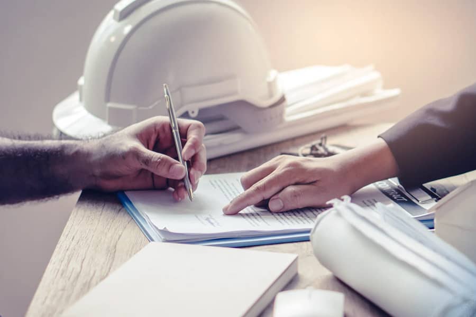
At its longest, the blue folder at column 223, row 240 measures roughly 290 mm.
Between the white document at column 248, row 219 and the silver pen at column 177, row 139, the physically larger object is the white document.
